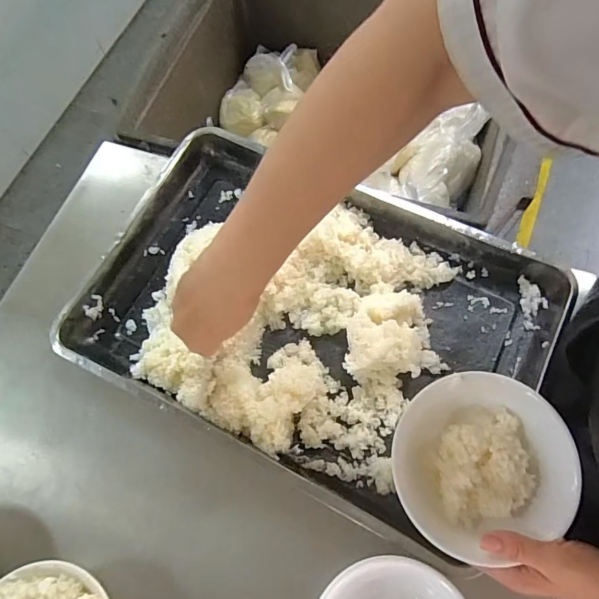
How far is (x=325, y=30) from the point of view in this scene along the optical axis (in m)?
1.004

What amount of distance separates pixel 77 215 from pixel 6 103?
1.376m

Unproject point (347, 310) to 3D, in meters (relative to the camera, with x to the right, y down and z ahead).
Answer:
(0.065, 0.016, 0.567)

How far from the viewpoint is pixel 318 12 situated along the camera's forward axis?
3.164 ft

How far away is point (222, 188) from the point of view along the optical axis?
67.9 centimetres

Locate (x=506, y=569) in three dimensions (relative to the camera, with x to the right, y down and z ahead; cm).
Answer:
(18.8, 24.5, 37.1)

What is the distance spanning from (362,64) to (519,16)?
82 mm

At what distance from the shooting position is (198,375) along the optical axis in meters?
0.537

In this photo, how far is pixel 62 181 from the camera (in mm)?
1790

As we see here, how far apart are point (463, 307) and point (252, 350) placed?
298mm

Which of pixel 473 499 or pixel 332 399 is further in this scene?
pixel 332 399

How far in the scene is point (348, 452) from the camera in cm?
51.8

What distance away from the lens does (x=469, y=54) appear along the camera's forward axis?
226 millimetres

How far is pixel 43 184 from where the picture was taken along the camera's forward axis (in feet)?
5.865

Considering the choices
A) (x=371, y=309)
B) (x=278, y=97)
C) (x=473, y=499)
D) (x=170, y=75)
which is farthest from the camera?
(x=278, y=97)

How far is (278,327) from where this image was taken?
59.5 centimetres

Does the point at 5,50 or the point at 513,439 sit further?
the point at 5,50

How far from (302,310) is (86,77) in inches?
75.99

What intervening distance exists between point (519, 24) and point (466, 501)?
0.392m

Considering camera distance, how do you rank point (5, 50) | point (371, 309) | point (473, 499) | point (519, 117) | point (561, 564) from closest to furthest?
point (519, 117) → point (561, 564) → point (473, 499) → point (371, 309) → point (5, 50)

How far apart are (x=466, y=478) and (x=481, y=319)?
0.234 metres

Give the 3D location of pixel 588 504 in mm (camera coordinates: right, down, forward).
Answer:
(258, 183, 363)
